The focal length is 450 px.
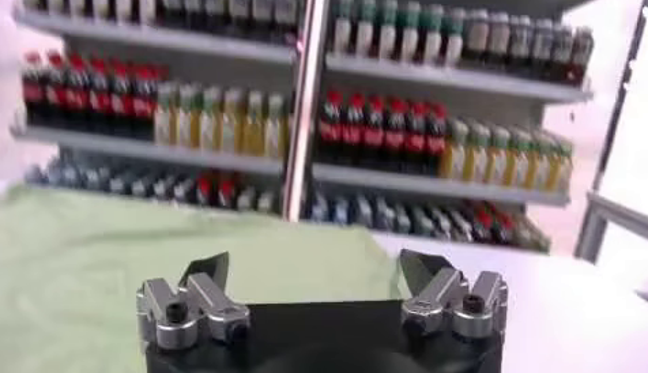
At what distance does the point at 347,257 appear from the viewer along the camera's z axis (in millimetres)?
580

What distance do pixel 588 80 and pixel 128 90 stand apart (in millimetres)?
1510

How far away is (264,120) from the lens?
4.909ft

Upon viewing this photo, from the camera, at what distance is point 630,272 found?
226.5 centimetres

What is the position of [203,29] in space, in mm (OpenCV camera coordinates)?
(-389, -506, 1463)

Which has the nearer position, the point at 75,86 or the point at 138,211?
the point at 138,211

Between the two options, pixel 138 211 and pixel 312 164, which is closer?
pixel 138 211

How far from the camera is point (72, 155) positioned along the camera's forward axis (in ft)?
5.74

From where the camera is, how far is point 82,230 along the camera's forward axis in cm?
55.0

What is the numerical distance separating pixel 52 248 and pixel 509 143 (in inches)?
54.29

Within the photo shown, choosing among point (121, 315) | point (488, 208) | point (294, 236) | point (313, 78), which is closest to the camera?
point (121, 315)

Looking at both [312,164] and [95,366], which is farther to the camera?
[312,164]

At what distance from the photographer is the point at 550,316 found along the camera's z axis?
1.628ft

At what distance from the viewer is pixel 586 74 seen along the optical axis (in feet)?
4.88

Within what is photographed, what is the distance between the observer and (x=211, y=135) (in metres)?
1.49

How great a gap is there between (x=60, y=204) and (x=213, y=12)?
0.99 meters

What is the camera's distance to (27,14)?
4.619 ft

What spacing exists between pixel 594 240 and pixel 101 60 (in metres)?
1.74

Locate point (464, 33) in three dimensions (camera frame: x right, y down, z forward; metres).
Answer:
(0.454, -0.493, 1.457)

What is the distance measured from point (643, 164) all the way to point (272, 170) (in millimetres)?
1803

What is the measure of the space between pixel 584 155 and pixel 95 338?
163.0cm

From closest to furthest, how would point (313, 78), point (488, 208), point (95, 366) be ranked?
point (95, 366)
point (313, 78)
point (488, 208)

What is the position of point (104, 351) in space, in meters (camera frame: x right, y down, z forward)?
(-0.166, 0.124, 0.336)
